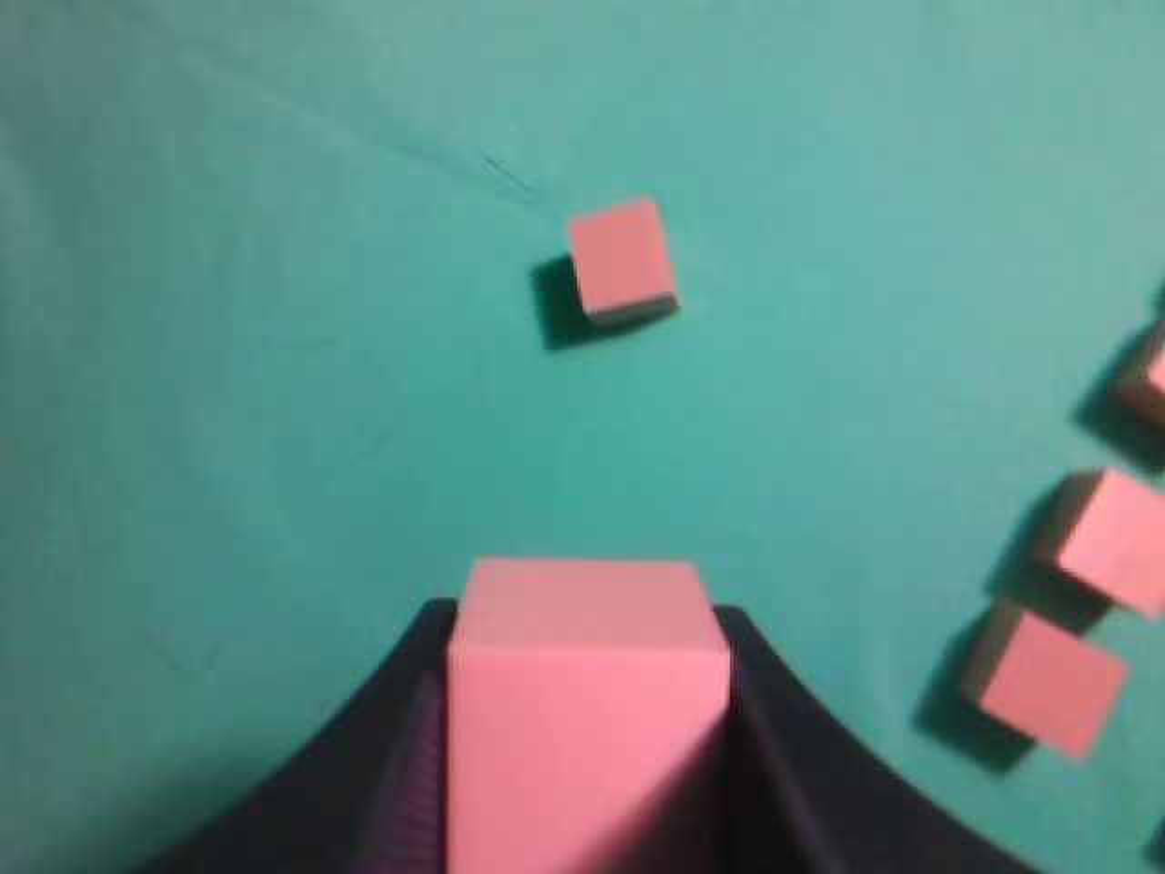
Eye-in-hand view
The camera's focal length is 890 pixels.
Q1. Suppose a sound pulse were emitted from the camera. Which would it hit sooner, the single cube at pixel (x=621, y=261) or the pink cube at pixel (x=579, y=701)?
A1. the pink cube

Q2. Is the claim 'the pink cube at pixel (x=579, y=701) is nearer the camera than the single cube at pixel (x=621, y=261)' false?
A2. no

